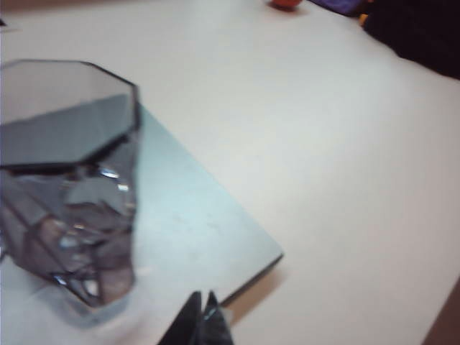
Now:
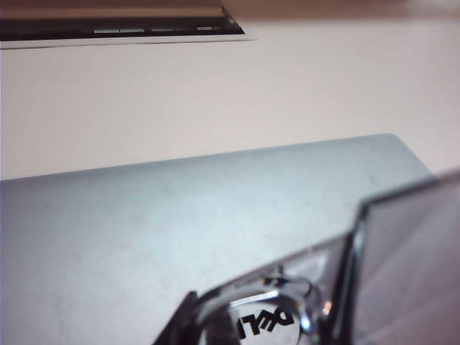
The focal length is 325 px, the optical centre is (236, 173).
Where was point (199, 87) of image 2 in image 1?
out of view
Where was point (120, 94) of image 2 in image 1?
out of view
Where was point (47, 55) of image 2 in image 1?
out of view
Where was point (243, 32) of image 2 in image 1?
[5, 24]
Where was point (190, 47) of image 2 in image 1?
out of view
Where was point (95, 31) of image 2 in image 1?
out of view
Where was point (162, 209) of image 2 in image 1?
out of view
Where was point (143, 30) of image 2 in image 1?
out of view
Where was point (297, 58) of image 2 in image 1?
[60, 41]
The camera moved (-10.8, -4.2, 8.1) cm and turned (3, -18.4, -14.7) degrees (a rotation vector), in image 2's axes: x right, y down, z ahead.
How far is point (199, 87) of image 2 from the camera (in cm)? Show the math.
Match in image 1: out of view, so can't triangulate
Estimated depth ≈ 32.2 cm
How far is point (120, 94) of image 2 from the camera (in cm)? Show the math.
Match in image 1: out of view, so can't triangulate
Estimated depth ≈ 29.6 cm
